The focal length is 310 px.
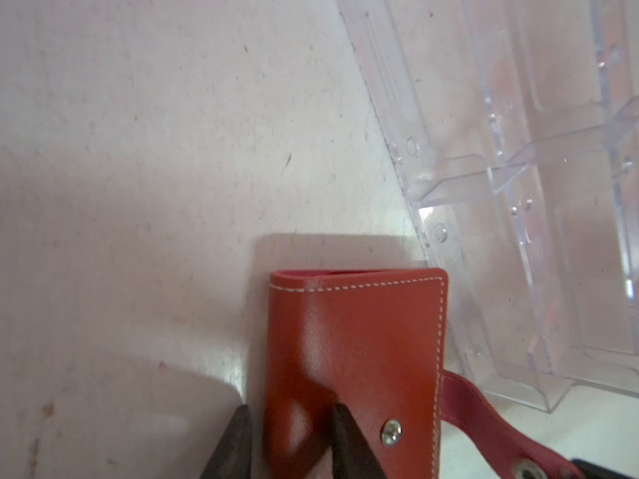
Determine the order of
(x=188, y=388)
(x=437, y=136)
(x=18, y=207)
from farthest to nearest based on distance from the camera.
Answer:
(x=437, y=136)
(x=188, y=388)
(x=18, y=207)

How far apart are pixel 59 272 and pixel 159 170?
0.108 feet

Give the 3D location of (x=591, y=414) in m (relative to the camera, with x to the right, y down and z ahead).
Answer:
(0.190, 0.116, 0.234)

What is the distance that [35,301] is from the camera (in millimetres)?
65

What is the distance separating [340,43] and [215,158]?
0.188 ft

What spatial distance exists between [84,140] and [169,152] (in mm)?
19

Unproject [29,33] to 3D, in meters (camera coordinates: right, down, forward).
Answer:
(-0.063, -0.042, 0.063)

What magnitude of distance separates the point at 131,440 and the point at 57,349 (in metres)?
0.029

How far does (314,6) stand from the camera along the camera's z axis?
10.0 cm

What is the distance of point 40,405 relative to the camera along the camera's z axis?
0.065 m

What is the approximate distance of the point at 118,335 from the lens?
74 mm

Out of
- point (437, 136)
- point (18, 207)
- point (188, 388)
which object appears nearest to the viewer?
point (18, 207)

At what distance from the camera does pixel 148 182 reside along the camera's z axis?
76mm

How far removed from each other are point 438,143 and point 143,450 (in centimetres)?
14.4

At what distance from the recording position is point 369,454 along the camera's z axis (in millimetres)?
73

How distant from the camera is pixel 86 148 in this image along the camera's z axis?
6.9cm

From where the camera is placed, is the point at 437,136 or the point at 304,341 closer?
the point at 304,341

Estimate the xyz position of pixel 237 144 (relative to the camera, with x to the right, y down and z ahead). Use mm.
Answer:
(-24, -26, 88)

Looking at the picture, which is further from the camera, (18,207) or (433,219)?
(433,219)

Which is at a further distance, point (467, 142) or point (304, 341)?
point (467, 142)

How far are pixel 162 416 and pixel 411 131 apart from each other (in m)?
0.124

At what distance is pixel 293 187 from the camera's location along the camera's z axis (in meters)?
0.099

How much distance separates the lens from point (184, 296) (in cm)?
8.2
